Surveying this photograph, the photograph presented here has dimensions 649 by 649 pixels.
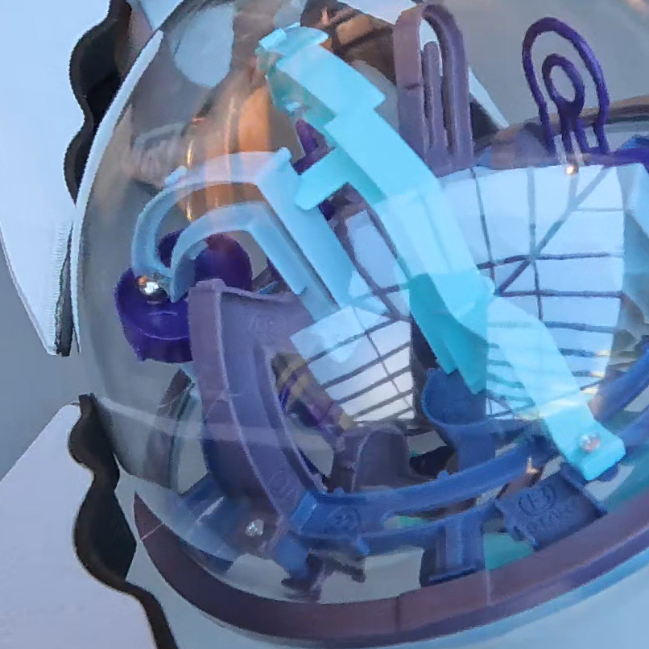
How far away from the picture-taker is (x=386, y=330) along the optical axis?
104mm

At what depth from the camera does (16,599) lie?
0.272ft

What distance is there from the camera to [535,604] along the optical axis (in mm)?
84

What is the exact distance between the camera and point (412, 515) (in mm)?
98

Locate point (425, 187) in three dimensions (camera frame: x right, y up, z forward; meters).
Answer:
(0.017, 0.021, 0.104)

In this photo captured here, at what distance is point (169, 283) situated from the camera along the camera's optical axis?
123 millimetres

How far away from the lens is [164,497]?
0.403 ft

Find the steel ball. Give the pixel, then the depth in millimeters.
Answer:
(150, 289), 124 millimeters

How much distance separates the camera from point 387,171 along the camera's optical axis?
0.351 feet

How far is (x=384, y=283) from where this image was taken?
0.345 ft

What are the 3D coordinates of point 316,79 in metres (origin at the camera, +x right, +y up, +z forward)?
(0.001, 0.040, 0.119)
